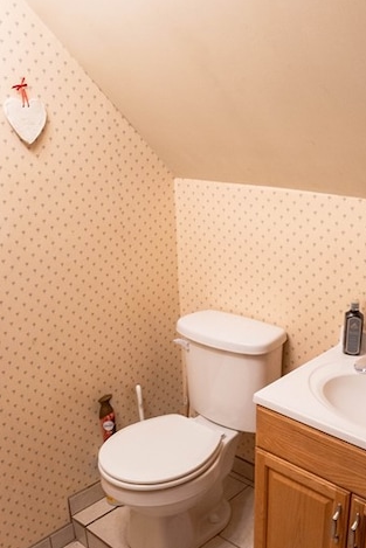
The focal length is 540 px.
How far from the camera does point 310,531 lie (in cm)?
152

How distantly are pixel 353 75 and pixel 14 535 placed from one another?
194 cm

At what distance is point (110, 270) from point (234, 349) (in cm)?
59

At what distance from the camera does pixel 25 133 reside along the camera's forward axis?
1828 millimetres

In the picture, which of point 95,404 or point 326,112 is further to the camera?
point 95,404

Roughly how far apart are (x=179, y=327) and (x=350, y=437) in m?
0.92

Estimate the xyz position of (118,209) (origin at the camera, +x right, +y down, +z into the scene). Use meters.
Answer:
(-0.25, -0.25, 2.16)

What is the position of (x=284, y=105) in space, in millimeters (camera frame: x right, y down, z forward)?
(295, -484, 1581)

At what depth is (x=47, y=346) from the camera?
2028mm

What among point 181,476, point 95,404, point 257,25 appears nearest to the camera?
point 257,25

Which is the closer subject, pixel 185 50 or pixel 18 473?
pixel 185 50

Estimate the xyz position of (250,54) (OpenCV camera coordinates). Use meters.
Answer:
(0.18, -0.59, 1.47)

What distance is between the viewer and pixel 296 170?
6.01 feet

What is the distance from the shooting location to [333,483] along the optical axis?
1425mm

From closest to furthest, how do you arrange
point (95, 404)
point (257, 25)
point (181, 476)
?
point (257, 25), point (181, 476), point (95, 404)

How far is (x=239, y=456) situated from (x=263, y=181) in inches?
48.9

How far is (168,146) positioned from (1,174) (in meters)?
0.66

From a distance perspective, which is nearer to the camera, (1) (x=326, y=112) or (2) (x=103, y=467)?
(1) (x=326, y=112)

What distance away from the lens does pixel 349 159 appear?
164cm

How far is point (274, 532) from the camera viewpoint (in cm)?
163

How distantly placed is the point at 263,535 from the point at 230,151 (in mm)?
1288

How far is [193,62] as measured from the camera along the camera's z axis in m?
1.63

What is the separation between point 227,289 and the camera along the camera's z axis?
227 cm
